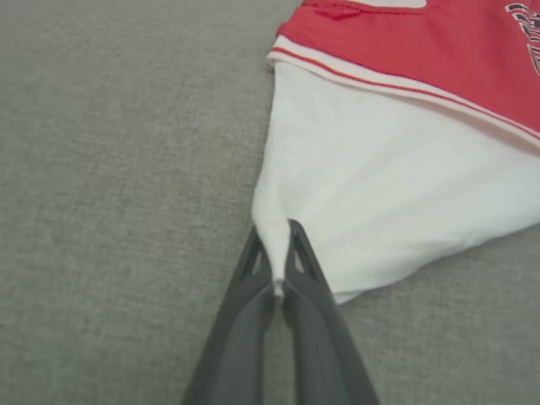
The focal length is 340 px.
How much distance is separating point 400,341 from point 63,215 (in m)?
0.125

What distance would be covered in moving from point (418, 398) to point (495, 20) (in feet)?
0.684

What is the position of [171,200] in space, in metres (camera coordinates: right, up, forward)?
(-0.037, 0.001, 0.128)

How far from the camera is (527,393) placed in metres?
0.104

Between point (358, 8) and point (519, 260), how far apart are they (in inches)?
6.01

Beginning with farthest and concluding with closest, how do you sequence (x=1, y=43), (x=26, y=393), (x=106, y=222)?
(x=1, y=43), (x=106, y=222), (x=26, y=393)

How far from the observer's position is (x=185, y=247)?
121 millimetres

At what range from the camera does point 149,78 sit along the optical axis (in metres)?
0.156

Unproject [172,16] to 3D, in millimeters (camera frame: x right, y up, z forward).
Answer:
(-52, 101, 184)

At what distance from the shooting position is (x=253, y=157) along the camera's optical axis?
0.142m

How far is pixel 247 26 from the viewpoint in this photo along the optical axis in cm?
18.6

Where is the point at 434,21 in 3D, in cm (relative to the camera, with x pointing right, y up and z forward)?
(9.5, 10.5, 18.7)

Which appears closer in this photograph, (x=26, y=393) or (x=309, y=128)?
(x=26, y=393)

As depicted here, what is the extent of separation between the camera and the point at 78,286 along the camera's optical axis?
113 mm

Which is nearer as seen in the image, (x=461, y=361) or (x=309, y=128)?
(x=461, y=361)

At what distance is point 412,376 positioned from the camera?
0.106m

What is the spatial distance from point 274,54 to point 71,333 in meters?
0.143

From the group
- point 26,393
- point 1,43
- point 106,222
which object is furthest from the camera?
point 1,43

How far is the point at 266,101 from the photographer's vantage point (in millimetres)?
159

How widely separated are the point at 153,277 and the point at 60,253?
33mm

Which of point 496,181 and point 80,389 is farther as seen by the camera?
point 496,181

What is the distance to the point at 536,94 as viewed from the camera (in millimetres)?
158

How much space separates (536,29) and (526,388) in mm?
200
